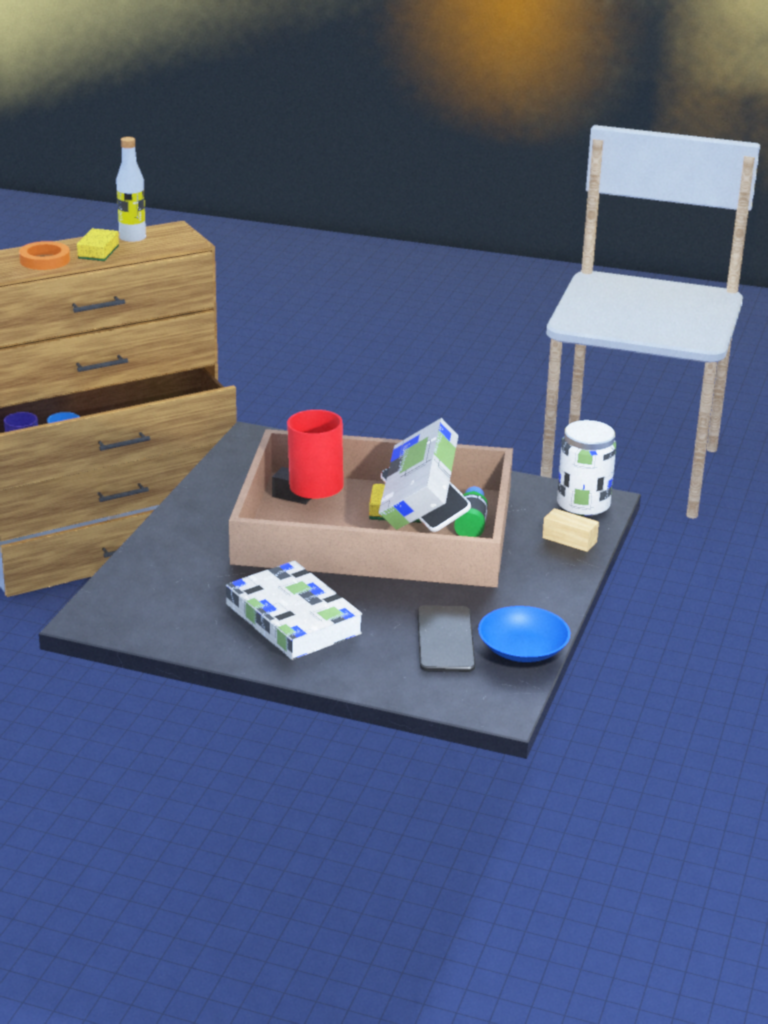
For this image, determine the depth of point (429, 743). -> 3.68 m.
How far away from the viewer does the box at (419, 474) sit? -> 2.66 m.
The block at (570, 529) or point (168, 478), farther from camera? -> Point (168, 478).
How far away from the viewer does the jar at (586, 468) sit? -> 2.78 m.
How distant is the mug at (315, 453) from the jar at (586, 468)? -> 0.42 m.
Range to point (318, 438)? -> 2.72 m.
